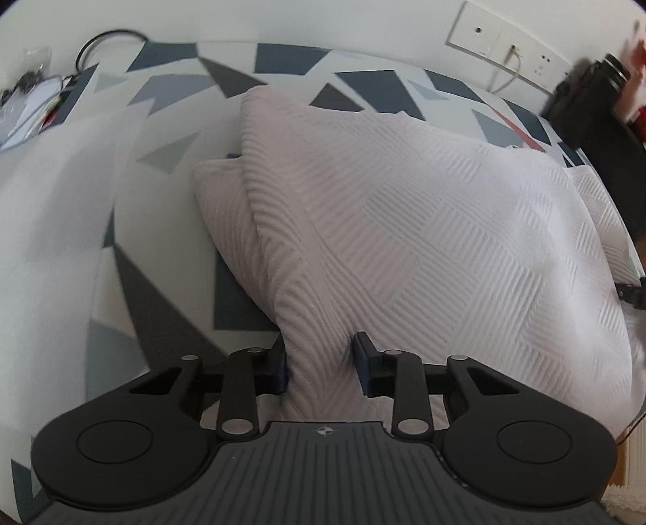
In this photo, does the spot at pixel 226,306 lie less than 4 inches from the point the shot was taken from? no
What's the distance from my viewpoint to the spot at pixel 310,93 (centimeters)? It's roughly 28.4 centimeters from the lens.
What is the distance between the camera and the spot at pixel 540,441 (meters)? Roughly 0.046 meters from the viewpoint.
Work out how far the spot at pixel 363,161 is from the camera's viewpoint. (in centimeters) Looks like 21.3 centimeters.
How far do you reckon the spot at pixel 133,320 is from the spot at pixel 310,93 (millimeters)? Estimated: 273 millimeters.
